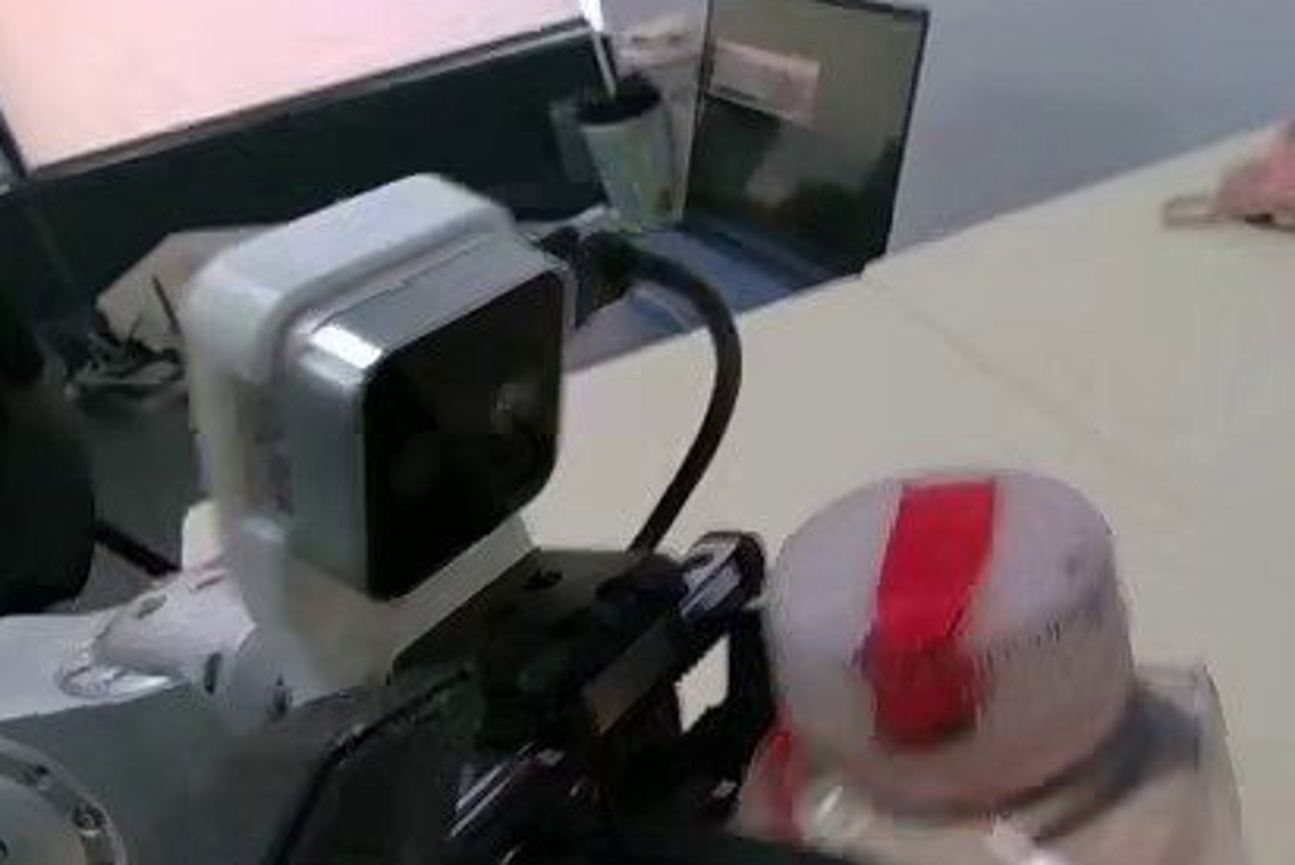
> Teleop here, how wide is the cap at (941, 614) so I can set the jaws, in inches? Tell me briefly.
The breadth of the cap at (941, 614) is about 1.4 in.
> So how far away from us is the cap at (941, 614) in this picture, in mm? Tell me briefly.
The estimated depth of the cap at (941, 614) from the camera is 117 mm.
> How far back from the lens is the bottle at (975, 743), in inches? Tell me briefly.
The bottle at (975, 743) is at a depth of 4.8 in.
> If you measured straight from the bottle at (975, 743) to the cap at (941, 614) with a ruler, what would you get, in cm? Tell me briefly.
Between the bottle at (975, 743) and the cap at (941, 614), the distance is 1.4 cm.
